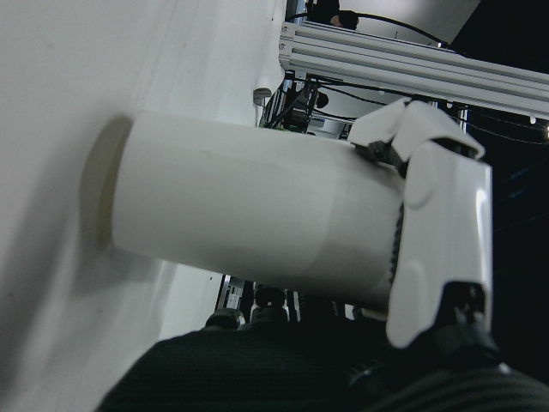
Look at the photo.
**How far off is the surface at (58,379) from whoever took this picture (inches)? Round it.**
5

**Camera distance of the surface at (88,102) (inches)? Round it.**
5

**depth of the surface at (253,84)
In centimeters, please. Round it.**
46

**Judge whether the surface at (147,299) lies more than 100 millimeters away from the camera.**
yes

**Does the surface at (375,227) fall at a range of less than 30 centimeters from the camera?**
yes

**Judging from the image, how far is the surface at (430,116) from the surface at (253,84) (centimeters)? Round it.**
39

